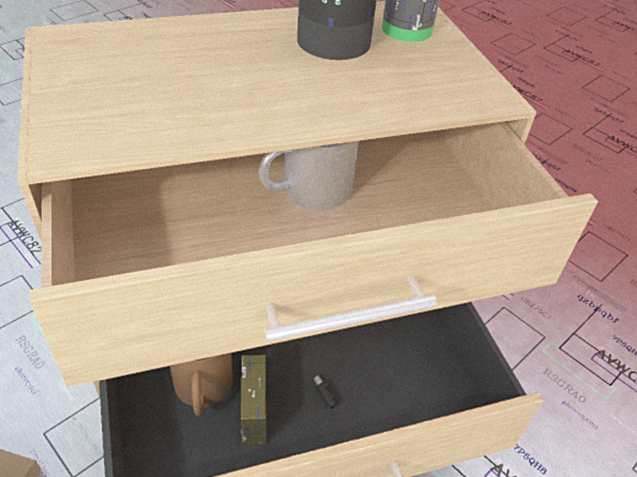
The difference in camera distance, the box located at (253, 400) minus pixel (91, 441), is -17 centimeters.
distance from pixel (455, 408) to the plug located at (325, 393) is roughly 18 centimeters
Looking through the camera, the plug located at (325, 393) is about 81 centimeters away.
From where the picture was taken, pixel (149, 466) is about 74 centimeters away.
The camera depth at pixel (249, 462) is 75 centimeters.
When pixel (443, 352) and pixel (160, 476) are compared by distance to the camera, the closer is pixel (160, 476).
